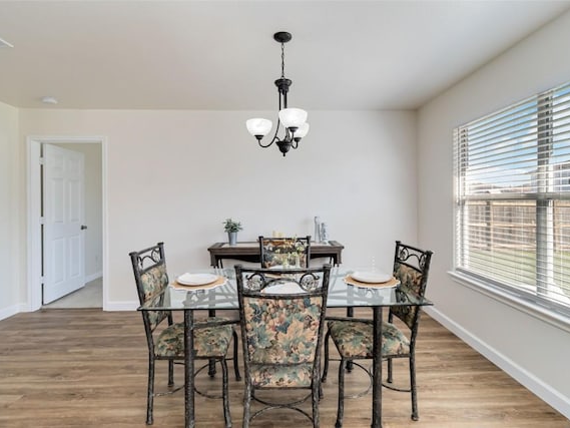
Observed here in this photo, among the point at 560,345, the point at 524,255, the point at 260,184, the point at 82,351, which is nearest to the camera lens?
the point at 560,345

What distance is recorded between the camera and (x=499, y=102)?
100 inches

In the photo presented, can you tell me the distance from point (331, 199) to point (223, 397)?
8.75 feet

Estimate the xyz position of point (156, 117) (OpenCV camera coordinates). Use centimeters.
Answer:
(-159, -119, 395)

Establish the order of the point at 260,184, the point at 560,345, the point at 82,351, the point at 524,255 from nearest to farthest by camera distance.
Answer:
1. the point at 560,345
2. the point at 524,255
3. the point at 82,351
4. the point at 260,184

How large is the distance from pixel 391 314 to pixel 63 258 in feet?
14.5

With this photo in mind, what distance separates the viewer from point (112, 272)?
3947mm

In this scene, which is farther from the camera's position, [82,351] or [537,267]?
[82,351]

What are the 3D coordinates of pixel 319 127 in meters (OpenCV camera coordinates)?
(0.43, -1.09, 4.00)

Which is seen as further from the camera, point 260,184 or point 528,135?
point 260,184

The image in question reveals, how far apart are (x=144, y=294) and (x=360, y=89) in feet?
8.96

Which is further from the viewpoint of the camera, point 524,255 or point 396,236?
point 396,236

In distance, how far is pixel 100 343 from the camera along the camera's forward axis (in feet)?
9.94

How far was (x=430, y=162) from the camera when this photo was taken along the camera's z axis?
3729mm

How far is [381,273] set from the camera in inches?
92.3

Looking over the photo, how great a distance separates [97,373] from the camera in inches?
98.2

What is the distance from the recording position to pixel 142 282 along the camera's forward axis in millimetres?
2031

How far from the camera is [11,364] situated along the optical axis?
8.72ft

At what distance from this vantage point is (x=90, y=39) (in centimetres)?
224

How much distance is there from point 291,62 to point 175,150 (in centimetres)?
202

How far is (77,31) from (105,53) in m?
0.31

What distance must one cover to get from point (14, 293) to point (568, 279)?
17.7ft

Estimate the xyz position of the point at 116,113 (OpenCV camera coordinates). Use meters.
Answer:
(-2.06, -1.23, 3.92)
